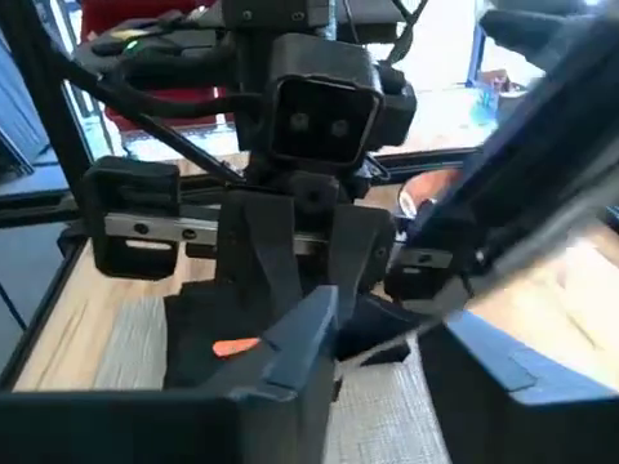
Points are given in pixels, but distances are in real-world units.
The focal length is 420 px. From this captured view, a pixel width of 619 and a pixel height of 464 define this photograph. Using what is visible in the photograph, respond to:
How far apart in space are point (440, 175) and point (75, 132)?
1.741 feet

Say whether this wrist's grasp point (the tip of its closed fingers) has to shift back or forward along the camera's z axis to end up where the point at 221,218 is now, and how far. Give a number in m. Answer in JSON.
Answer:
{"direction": "forward", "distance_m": 0.069}

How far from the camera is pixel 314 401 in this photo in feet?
0.216

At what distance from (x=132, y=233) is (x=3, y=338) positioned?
1.309 feet

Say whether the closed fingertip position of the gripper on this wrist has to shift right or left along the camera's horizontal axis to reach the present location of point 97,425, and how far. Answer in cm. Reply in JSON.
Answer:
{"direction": "left", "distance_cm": 3.5}

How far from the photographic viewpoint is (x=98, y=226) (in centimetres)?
19.3

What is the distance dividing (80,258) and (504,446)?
60.3 cm

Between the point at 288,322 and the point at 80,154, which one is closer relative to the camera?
the point at 288,322

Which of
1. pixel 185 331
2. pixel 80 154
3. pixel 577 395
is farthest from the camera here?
pixel 80 154

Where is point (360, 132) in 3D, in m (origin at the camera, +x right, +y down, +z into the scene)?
(0.023, -0.045, 0.189)

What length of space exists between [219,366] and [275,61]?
0.306 m

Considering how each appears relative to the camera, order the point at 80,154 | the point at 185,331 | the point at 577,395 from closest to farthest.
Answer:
the point at 577,395 < the point at 185,331 < the point at 80,154

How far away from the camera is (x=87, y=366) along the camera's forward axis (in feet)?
1.370

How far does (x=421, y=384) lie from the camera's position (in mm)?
377

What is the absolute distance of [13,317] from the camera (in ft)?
1.638

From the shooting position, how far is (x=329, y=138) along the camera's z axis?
192 millimetres

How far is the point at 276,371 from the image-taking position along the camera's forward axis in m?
0.063

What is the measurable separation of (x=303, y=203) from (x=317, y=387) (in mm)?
130

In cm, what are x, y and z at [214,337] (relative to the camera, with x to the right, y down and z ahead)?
(-9.5, 10.7, 43.1)

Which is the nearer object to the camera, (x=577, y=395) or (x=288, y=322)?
(x=577, y=395)

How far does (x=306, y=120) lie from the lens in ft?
0.607

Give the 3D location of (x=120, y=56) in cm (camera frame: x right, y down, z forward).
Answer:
(-40.4, -37.8, 92.3)

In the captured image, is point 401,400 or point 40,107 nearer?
point 401,400

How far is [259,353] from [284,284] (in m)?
0.089

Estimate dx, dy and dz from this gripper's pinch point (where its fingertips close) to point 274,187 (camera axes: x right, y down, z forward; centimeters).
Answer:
(-3.4, -4.0, 9.4)

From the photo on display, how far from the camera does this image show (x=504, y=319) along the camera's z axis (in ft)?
1.438

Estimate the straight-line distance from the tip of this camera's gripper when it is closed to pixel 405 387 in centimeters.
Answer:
30.2
